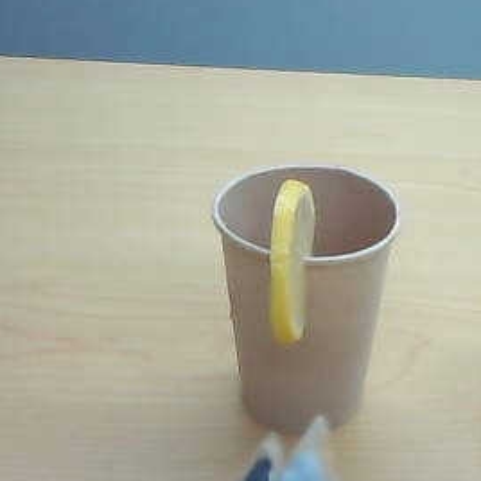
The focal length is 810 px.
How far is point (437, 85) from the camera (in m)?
0.72
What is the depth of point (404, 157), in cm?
58.1
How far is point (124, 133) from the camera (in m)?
0.59
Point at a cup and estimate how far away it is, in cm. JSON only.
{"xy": [313, 376], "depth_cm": 31.7}
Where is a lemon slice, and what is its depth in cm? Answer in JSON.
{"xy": [293, 219], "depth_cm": 27.0}
